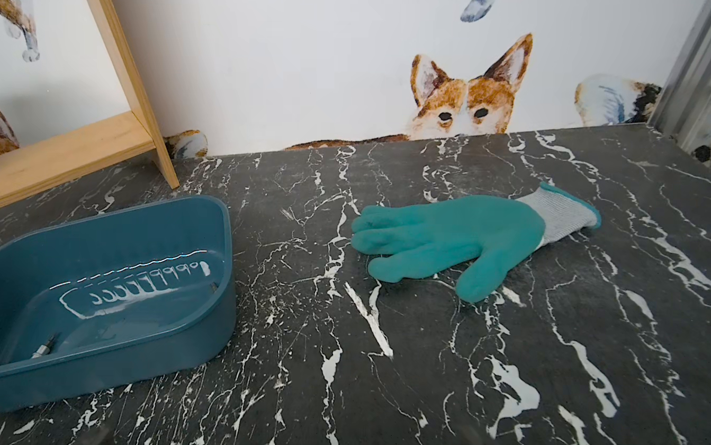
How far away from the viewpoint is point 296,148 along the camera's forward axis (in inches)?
23.10

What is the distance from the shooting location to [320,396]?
0.843ft

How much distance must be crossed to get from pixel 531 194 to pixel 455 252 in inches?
5.00

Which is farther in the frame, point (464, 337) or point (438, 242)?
point (438, 242)

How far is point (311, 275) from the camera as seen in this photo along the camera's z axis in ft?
1.144

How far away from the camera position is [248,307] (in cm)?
31.9

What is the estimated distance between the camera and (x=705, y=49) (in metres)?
0.508

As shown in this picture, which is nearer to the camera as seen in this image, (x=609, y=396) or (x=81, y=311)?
(x=609, y=396)

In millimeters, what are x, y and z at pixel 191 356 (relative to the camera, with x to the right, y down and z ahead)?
(-128, 98, 254)

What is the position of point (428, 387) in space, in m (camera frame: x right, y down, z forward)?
(0.050, 0.111, 0.265)

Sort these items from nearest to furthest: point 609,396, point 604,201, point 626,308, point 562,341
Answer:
point 609,396
point 562,341
point 626,308
point 604,201

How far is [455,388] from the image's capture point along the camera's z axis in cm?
26.5

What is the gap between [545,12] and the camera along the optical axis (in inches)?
19.71

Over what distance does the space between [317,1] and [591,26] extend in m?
0.336

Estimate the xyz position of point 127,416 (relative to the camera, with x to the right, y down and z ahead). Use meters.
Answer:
(-0.176, 0.140, 0.241)

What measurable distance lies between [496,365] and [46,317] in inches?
16.46

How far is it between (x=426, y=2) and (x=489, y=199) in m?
0.255

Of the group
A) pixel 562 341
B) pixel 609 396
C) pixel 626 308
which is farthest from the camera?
pixel 626 308

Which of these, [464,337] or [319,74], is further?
[319,74]

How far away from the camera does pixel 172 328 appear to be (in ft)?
0.729

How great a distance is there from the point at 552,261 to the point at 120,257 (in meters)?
0.430

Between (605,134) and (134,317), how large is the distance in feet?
1.956

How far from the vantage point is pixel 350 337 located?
11.63 inches
